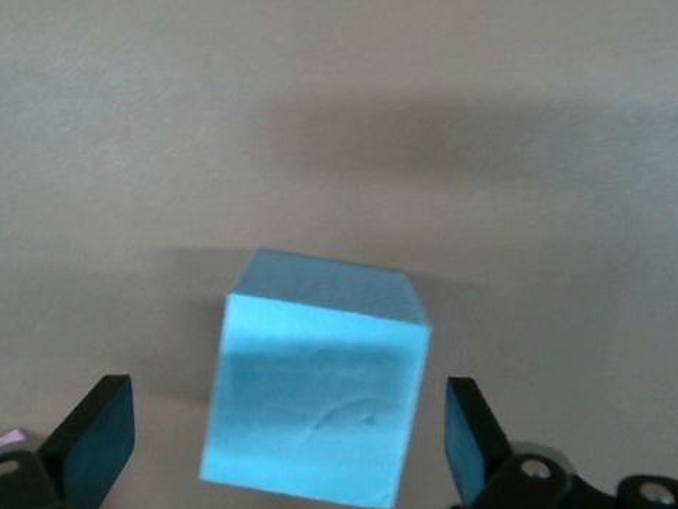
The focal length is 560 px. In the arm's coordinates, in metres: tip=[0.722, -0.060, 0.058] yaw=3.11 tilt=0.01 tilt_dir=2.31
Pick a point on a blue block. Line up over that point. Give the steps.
Blue block: pixel (323, 348)
Spot straight below the gripper: (288, 406)
Error right in the image ≈ 0.010 m
Error up in the image ≈ 0.018 m
Image right, in the arm's axes = (cos(yaw), sin(yaw)) = (cos(3.11), sin(3.11)) = (-1.000, 0.032)
Image up, in the arm's axes = (-sin(yaw), cos(yaw)) = (-0.032, -1.000)
Move = error right × image right + error up × image up = 0.010 × (-1.000, 0.032) + 0.018 × (-0.032, -1.000) = (-0.011, -0.018) m
New position = tip + move = (0.722, -0.060) + (-0.011, -0.018) = (0.711, -0.078) m
Length of the move = √((-0.011)² + (-0.018)²) = 0.021 m
Lined up to begin with (within 0.02 m)? 0.021 ≥ 0.02, so no
